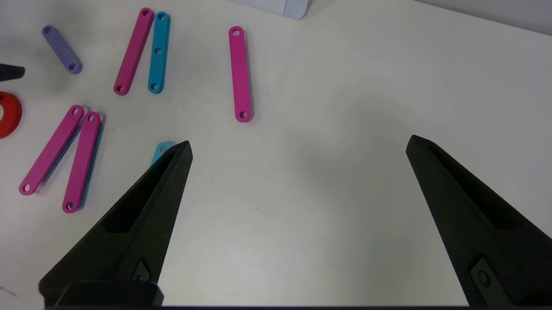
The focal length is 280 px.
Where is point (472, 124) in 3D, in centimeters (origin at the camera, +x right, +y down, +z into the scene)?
(23.5, -4.2, 33.7)

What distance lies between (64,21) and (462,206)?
530mm

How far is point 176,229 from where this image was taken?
33.6 cm

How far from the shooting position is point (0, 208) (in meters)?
0.357

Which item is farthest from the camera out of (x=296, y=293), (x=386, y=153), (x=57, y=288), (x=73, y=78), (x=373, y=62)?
(x=73, y=78)

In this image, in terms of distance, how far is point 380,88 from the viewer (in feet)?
1.158

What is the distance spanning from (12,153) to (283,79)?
1.224 ft

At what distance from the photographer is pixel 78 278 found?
2.49 inches

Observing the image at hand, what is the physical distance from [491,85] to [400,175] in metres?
0.164

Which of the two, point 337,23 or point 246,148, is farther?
point 337,23

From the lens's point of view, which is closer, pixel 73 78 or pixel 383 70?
pixel 383 70

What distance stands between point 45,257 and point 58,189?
0.083 meters

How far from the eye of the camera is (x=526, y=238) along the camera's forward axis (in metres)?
0.073

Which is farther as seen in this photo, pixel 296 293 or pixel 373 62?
pixel 373 62

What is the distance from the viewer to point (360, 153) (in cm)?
33.9

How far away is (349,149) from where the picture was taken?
0.341 metres

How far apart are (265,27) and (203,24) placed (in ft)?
0.283

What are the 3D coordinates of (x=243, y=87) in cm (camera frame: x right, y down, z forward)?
(-4.3, -8.9, 35.0)

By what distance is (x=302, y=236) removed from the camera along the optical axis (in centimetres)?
32.5

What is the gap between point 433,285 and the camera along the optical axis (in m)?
0.306

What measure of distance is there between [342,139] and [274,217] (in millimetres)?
126

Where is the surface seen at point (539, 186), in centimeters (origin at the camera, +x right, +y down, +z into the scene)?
(29.9, 3.2, 31.9)

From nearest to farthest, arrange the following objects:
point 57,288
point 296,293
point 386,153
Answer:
point 57,288 < point 296,293 < point 386,153
